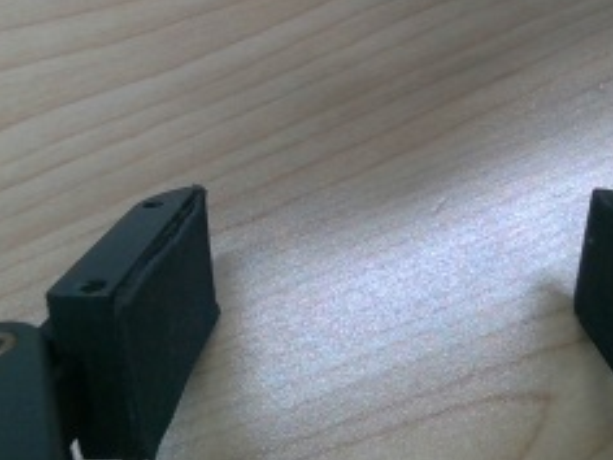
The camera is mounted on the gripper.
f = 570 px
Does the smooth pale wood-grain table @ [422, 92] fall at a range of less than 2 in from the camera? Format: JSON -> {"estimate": false}
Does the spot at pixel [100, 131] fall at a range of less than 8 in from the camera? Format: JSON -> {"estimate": true}
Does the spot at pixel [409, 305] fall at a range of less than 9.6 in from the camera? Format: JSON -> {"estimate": true}
